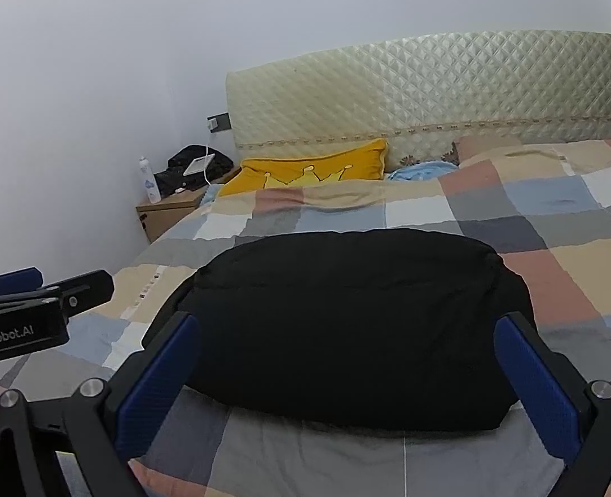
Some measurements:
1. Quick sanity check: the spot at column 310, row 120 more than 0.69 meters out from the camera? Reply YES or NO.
YES
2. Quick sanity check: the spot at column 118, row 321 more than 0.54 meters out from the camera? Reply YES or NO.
YES
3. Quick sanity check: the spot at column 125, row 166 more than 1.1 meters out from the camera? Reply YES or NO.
YES
